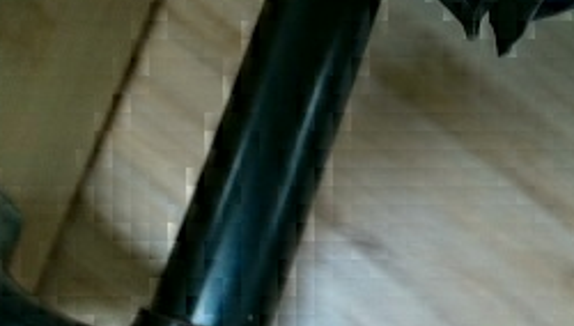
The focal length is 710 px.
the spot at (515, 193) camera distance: 20 cm
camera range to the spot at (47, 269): 20 cm
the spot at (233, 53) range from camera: 21 cm
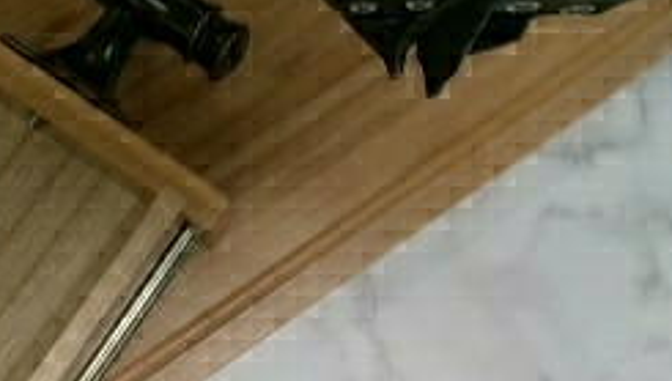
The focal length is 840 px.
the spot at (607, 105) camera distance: 43 cm
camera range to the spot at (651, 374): 41 cm
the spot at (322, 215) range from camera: 39 cm
